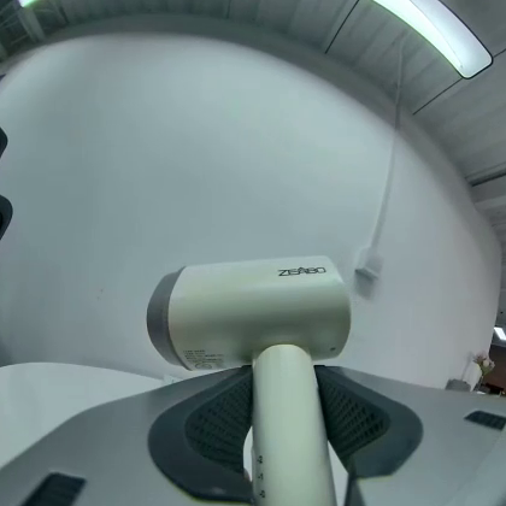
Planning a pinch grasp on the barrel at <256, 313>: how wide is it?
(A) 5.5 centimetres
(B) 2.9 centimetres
A
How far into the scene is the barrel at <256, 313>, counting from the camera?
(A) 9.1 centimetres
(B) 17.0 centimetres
A
